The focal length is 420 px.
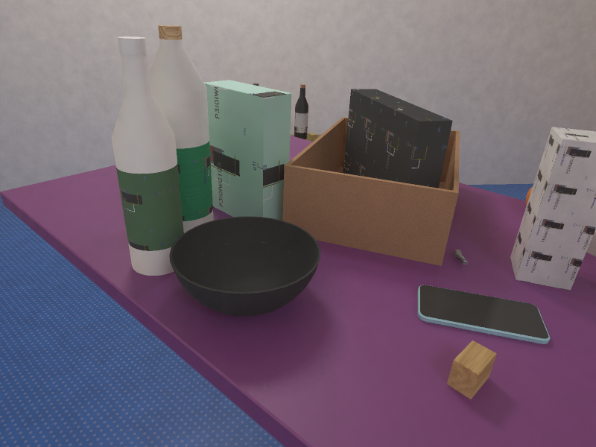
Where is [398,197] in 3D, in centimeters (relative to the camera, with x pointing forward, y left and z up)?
(61.5, -14.8, 3.9)

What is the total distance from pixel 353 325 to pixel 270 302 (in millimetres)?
114

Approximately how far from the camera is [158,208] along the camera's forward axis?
54.1 centimetres

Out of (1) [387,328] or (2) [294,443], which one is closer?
(2) [294,443]

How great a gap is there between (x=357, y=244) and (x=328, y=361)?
254 millimetres

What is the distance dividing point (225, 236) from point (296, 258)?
10.7 centimetres

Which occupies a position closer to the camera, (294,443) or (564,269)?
(294,443)

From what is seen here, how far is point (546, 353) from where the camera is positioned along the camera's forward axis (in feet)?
1.572

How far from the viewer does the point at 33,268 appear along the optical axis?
2.146 metres

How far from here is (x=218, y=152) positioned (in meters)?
0.725

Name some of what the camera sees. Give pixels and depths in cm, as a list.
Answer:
- bottle (146, 167): 51.2 cm
- block (471, 369): 40.6 cm
- box (559, 211): 55.4 cm

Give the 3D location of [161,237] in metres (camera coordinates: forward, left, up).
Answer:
(0.560, 0.183, -0.018)

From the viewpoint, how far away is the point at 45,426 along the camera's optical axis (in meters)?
1.357

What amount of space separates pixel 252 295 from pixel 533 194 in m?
0.434

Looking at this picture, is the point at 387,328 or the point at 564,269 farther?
the point at 564,269

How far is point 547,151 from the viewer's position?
0.570 meters

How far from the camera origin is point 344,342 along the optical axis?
48.1 centimetres

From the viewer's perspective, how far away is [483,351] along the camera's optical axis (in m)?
0.428
